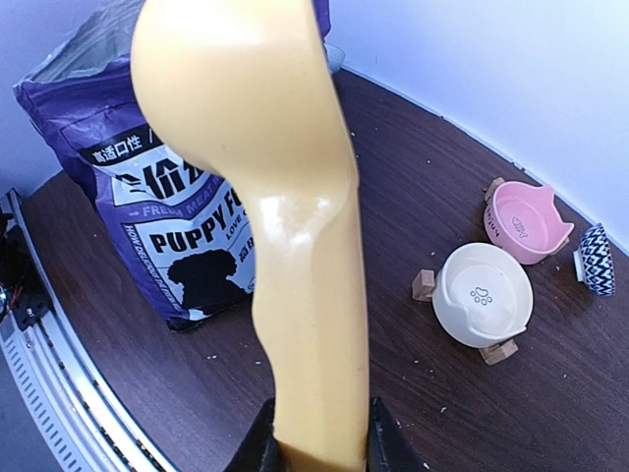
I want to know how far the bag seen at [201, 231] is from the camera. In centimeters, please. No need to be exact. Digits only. 24
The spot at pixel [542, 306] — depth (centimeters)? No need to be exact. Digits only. 40
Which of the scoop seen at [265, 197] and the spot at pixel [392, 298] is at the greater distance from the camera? spot at pixel [392, 298]
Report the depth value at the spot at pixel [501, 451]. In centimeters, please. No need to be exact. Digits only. 29
